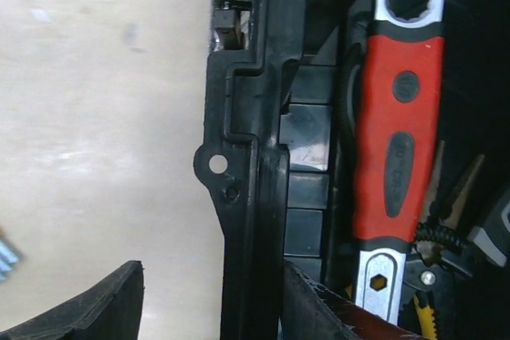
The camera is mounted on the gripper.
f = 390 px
Input: Would the gripper still be short of the red-handled wrench at (x=396, y=144) after advancing 1 cm in the direction it points?
Output: yes
Input: is the red-handled wrench at (x=396, y=144) on the gripper's right side
Output: yes
